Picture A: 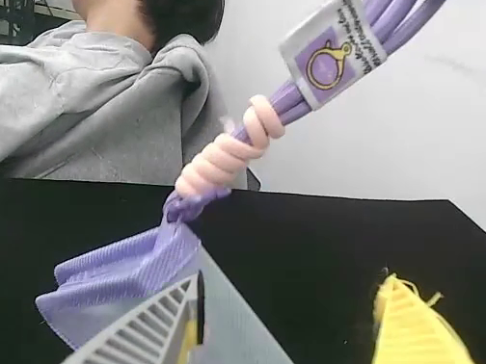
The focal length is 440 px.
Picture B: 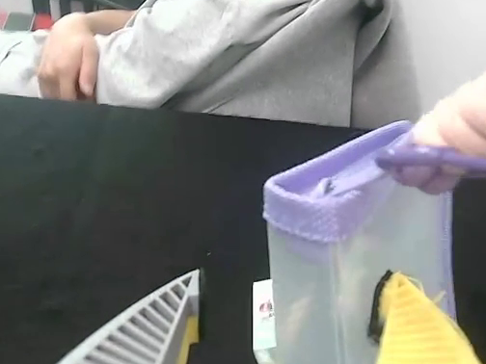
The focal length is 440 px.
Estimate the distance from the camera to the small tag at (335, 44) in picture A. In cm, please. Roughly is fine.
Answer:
17
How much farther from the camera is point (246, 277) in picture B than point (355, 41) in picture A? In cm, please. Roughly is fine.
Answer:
17
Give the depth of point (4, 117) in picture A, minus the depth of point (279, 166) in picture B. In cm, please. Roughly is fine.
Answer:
10
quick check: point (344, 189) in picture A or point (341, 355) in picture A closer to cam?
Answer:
point (341, 355) in picture A
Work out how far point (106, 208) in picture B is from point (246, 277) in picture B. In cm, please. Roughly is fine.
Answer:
13
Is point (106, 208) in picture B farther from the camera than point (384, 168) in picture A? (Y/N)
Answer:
N
